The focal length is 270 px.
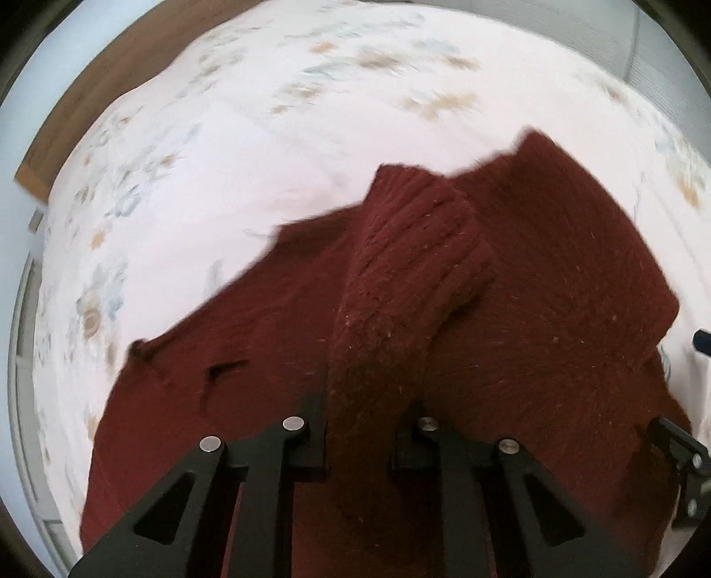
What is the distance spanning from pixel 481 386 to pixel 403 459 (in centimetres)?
3.8

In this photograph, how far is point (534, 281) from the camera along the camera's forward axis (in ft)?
0.310

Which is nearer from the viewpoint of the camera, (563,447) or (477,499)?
(477,499)

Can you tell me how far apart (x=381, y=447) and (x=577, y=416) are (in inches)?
3.00

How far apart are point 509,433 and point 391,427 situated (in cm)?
4.1

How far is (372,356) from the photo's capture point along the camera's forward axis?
0.079 meters

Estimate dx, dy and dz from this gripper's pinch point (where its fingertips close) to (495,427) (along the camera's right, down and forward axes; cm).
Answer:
(4.5, 0.7, -5.5)

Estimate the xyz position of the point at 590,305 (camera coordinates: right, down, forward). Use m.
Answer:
(0.101, 0.002, 0.089)

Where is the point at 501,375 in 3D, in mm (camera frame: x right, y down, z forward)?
(49, 26, 83)

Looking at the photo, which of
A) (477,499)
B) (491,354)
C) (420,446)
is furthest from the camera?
(491,354)

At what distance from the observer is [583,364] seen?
8.2 centimetres

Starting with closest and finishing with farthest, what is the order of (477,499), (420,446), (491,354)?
(477,499), (420,446), (491,354)

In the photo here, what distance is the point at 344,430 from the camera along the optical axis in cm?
7.3

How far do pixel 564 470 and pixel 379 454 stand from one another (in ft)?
0.230

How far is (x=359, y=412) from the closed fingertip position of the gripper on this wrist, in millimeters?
56

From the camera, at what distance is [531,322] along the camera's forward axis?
8.9cm

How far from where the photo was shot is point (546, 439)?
70 mm

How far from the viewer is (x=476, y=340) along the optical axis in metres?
0.088

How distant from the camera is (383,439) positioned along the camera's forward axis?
7.3 centimetres

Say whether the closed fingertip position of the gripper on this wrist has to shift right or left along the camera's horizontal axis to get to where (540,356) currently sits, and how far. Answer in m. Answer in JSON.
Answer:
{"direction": "right", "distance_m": 0.067}

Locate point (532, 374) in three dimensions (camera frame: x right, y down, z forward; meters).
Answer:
(0.062, 0.027, 0.082)

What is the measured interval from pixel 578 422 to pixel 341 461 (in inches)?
3.48

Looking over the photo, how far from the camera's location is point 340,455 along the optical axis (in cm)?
7.1

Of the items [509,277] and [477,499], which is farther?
[509,277]

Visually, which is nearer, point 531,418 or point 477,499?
point 477,499
